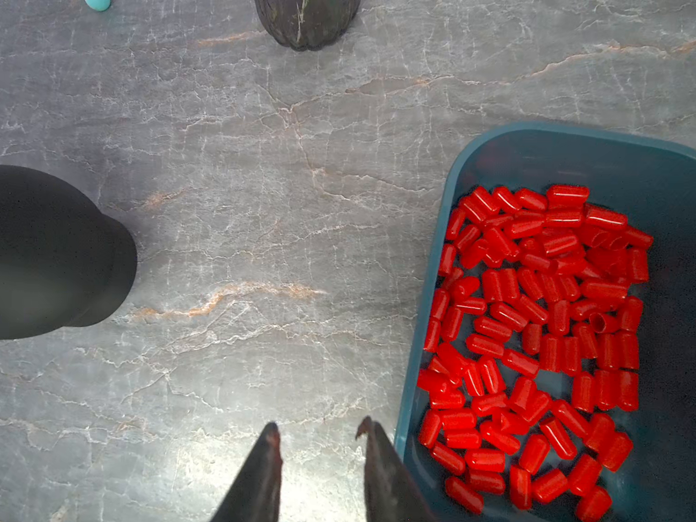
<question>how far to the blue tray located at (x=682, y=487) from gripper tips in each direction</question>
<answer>To get to the blue tray: 200 mm right, 91 mm down and 41 mm forward.</answer>
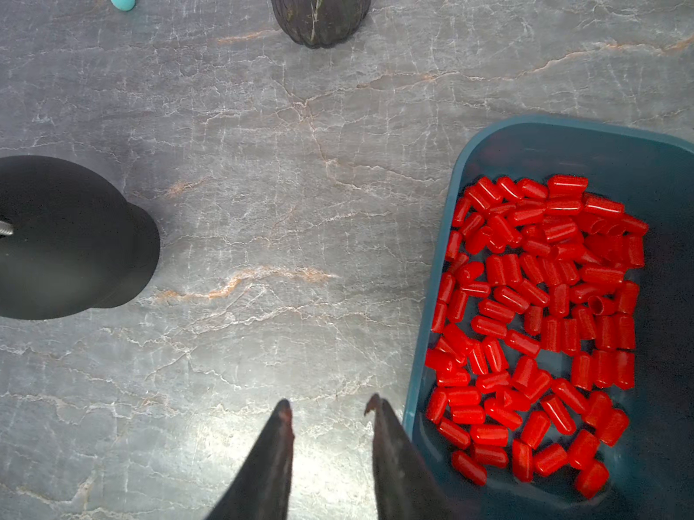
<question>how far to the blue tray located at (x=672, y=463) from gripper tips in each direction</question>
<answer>To get to the blue tray: 202 mm right, 93 mm down and 41 mm forward.</answer>
